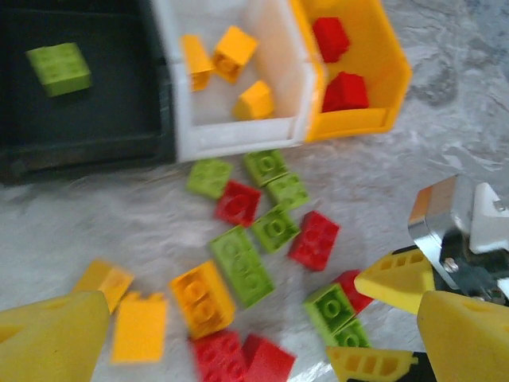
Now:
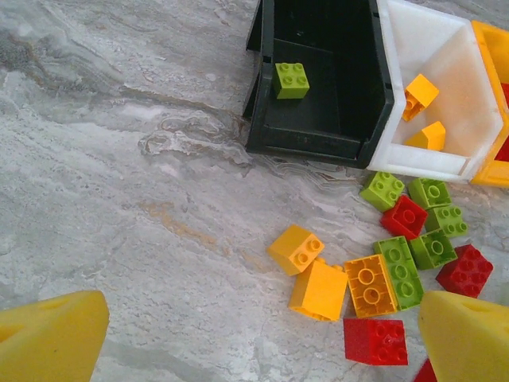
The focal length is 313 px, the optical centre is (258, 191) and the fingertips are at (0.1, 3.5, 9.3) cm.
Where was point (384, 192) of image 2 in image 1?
[207, 182]
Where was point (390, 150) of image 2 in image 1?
[195, 135]
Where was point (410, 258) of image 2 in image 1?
[251, 247]
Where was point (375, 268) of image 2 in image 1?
[202, 280]
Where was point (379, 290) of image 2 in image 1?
[212, 302]
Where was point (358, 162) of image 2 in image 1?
[161, 159]
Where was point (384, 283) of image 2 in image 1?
[214, 293]
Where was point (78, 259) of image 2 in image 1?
out of view
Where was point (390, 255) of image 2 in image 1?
[226, 253]
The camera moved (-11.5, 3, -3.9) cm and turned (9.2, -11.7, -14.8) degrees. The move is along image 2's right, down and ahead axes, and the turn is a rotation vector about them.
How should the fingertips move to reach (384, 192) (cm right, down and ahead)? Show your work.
Same point in image 1: (207, 182)
Lens distortion: small
Without the rotation = (207, 182) rotated by (-9.2, 11.7, 14.8) degrees = (268, 227)
Parallax in x = 268 − 384 = -116 px
Pixels from centre = 268 − 258 = 10 px
Depth = (focal length × move right − pixels from centre × move ahead) ÷ parallax = (313 × (-11.5) − 10 × (-3.9)) ÷ (-116) = (-3599.5 − (-39)) ÷ (-116) = -3560.5 ÷ (-116) = 30.7 cm
Right of the camera = (x − centre x) × depth ÷ focal length = (384 − 258) × 30.7 ÷ 313 = 12.4 cm
Down from the camera = (y − centre y) × depth ÷ focal length = (192 − 191) × 30.7 ÷ 313 = 0.1 cm
From the fingertips = (right, down, depth) − fingertips = (12.4, 0.1, 30.7) − (0.1, 3.5, 9.3) = (12.3, -3.4, 21.4) cm
Would closing now pinch that exact spot? no
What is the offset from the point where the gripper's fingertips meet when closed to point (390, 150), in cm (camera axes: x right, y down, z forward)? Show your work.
Same point in image 1: (195, 135)
Lens distortion: small
Without the rotation = (195, 135) rotated by (-9.2, 11.7, 14.8) degrees = (269, 180)
Parallax in x = 269 − 390 = -121 px
Pixels from centre = 269 − 258 = 11 px
Depth = (focal length × move right − pixels from centre × move ahead) ÷ parallax = (313 × (-11.5) − 11 × (-3.9)) ÷ (-121) = (-3599.5 − (-42.9)) ÷ (-121) = -3556.6 ÷ (-121) = 29.4 cm
Right of the camera = (x − centre x) × depth ÷ focal length = (390 − 258) × 29.4 ÷ 313 = 12.4 cm
Down from the camera = (y − centre y) × depth ÷ focal length = (150 − 191) × 29.4 ÷ 313 = -3.9 cm
From the fingertips = (right, down, depth) − fingertips = (12.4, -3.9, 29.4) − (0.1, 3.5, 9.3) = (12.3, -7.4, 20.1) cm
Would closing now pinch that exact spot? no
